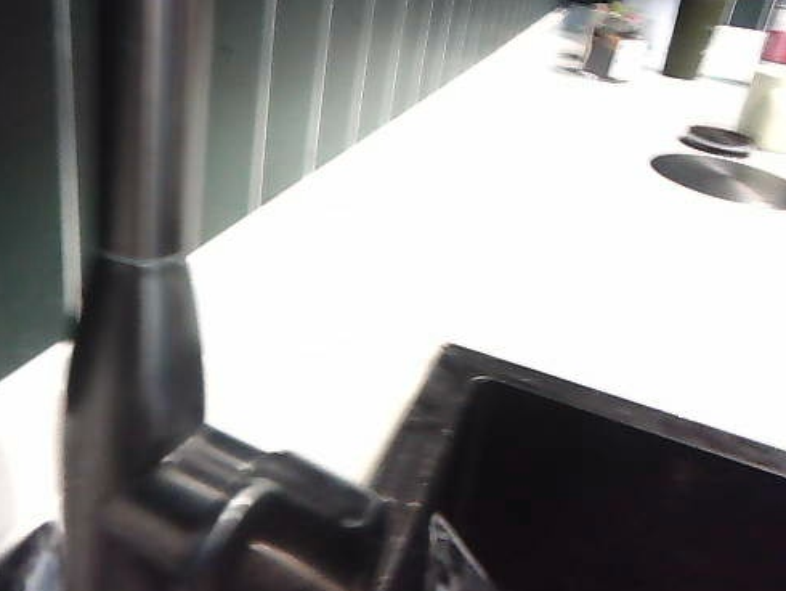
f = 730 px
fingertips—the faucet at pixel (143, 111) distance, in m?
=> 0.096 meters
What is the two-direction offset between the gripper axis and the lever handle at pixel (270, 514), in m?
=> left by 0.002 meters / down by 0.060 meters
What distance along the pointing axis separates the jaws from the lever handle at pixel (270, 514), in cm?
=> 5.9 centimeters
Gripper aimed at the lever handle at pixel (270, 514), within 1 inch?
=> no
